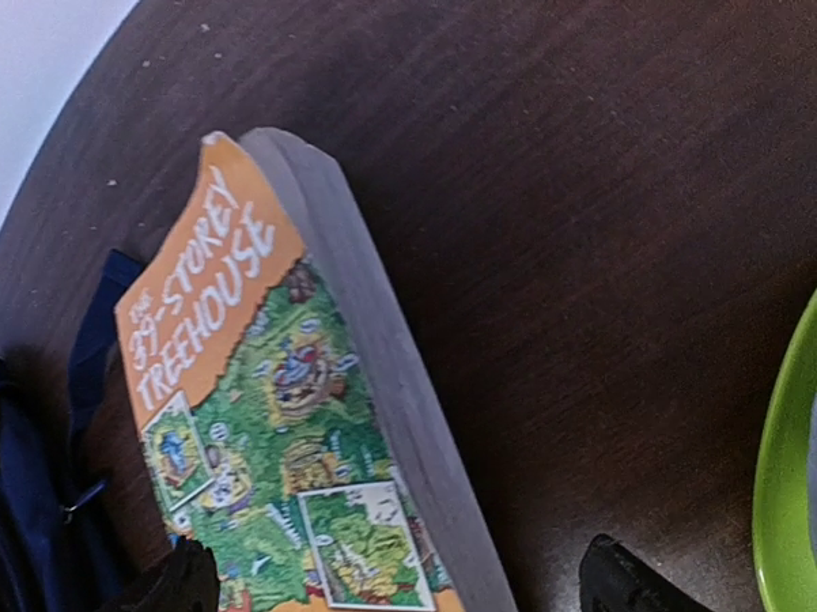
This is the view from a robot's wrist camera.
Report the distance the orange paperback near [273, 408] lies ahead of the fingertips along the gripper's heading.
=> 0.053 meters
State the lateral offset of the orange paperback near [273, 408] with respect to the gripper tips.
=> 0.037 meters to the left
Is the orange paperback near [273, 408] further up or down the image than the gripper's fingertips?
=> up
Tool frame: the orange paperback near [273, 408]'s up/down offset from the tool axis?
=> 0.008 meters up
